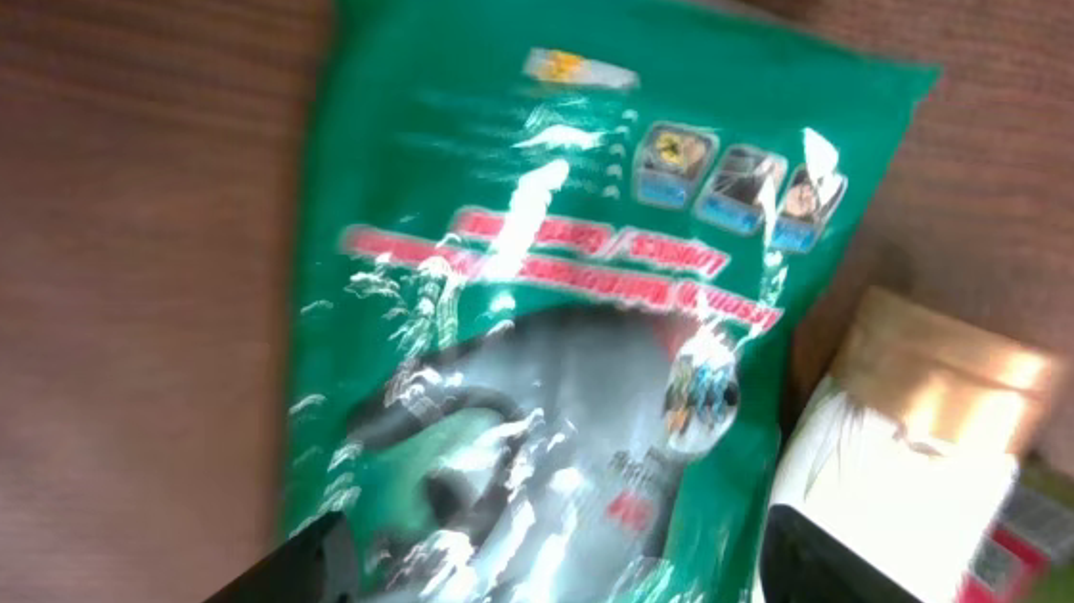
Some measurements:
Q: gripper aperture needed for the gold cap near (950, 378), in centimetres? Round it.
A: about 3 centimetres
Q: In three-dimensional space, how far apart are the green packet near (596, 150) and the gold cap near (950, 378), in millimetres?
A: about 100 millimetres
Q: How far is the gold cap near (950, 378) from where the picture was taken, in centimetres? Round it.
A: about 15 centimetres
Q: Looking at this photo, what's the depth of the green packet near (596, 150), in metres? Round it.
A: about 0.14 metres
